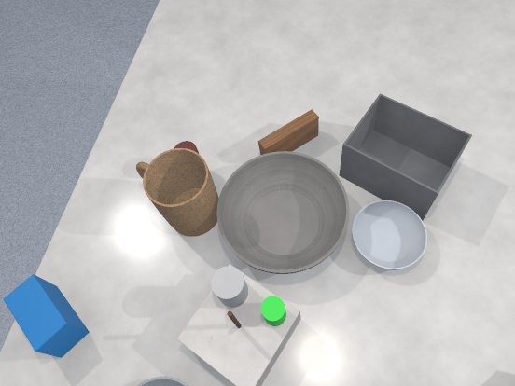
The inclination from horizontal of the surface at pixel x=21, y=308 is 0 deg.
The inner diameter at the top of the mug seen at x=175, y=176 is 0.08 metres.
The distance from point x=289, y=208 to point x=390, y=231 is 0.14 metres.
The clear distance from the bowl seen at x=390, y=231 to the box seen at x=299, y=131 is 0.14 metres.
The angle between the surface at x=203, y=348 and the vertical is 90 deg.
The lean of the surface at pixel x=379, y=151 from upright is 90 deg.
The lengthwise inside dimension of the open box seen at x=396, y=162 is 0.12 metres.
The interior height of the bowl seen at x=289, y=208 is 0.05 metres.
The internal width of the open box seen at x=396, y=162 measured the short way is 0.09 metres.
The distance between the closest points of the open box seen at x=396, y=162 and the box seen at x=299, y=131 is 0.06 metres.
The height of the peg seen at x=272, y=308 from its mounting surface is 0.03 metres.
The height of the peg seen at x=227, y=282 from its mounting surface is 0.04 metres.
